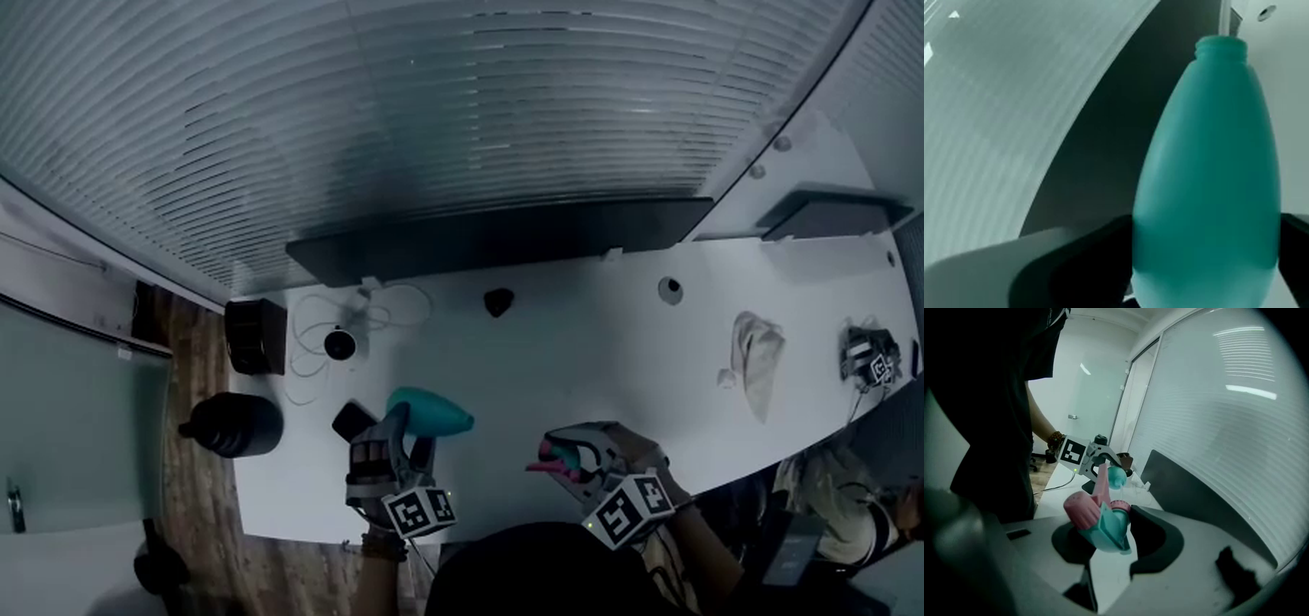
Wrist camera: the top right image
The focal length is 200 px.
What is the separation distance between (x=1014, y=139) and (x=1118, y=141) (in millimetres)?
195

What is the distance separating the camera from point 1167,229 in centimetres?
7.1

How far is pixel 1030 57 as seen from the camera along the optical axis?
407 mm

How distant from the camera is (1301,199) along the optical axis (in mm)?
177

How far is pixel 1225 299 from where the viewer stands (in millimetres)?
65

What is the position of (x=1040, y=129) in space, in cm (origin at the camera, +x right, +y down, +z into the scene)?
(-14.7, -4.5, 41.8)

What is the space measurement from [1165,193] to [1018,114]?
15.86 inches

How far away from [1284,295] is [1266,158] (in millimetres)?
226

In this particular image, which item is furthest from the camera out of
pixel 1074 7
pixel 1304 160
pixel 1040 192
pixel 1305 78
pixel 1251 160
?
pixel 1074 7

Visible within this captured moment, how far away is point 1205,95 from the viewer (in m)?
0.065

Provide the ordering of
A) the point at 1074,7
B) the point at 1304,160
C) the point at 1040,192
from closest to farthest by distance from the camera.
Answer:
the point at 1304,160 < the point at 1040,192 < the point at 1074,7

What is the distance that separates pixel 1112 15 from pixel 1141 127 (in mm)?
286

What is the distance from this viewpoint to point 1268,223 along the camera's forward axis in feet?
0.194

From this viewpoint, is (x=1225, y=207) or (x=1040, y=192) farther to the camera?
(x=1040, y=192)

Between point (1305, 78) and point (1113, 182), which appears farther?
point (1113, 182)

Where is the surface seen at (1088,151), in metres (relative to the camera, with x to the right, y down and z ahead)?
(-0.050, -0.003, 0.388)

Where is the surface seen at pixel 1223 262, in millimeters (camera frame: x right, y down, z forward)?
(33, 40, 62)

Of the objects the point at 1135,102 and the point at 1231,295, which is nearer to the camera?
the point at 1231,295

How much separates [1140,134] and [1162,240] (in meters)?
0.349

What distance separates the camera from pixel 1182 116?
6.9cm

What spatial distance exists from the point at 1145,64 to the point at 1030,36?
252 mm

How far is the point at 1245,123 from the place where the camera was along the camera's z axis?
0.059 metres

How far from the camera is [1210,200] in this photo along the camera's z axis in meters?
0.061
